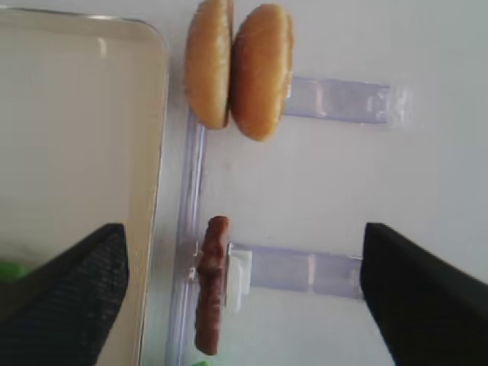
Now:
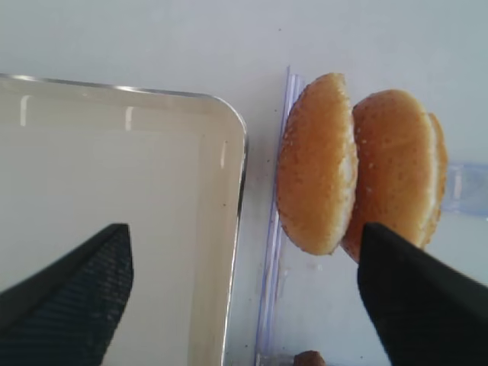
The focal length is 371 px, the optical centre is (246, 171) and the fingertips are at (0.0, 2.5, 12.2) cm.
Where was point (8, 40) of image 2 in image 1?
out of view
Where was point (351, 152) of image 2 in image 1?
[226, 38]
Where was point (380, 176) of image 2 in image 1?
[250, 55]
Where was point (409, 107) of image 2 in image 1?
[271, 9]
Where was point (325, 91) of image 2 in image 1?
[211, 1]
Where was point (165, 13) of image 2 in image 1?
out of view
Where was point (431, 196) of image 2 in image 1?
[282, 65]
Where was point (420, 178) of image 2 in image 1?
[274, 52]
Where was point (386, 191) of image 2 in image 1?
[253, 64]
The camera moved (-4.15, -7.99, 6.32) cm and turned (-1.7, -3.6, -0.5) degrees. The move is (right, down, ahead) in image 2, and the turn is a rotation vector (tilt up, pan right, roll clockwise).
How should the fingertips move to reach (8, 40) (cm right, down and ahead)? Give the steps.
In image 1: out of view, so can't triangulate
Depth by eye ≈ 26.1 cm
Right of the camera ≈ -16.5 cm
Down from the camera ≈ -9.1 cm
Offset = (right, down, depth) − fingertips = (-16.5, -9.1, 26.1) − (0.0, 2.5, 12.2) = (-16.5, -11.6, 13.9) cm
Is that point where the fingertips would close? no
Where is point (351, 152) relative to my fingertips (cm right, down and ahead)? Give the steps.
In image 1: (226, 38)
Lens distortion: small
Without the rotation = (226, 38) rotated by (1.7, 3.6, 0.5) degrees = (250, 26)
Parallax in y = 26 − 152 = -126 px
Pixels from centre = 26 − 171 = -145 px
Depth = (focal length × move down − pixels from centre × move ahead) ÷ parallax = (371 × (-7.99) − (-145) × 6.32) ÷ (-126) = (-2964.29 − (-916.4)) ÷ (-126) = -2047.89 ÷ (-126) = 16.3 cm
Right of the camera = (x − centre x) × depth ÷ focal length = (351 − 246) × 16.3 ÷ 371 = 4.6 cm
Down from the camera = (y − centre y) × depth ÷ focal length = (152 − 171) × 16.3 ÷ 371 = -0.8 cm
Offset = (right, down, depth) − fingertips = (4.6, -0.8, 16.3) − (0.0, 2.5, 12.2) = (4.6, -3.3, 4.1) cm
Is that point where the fingertips would close? no
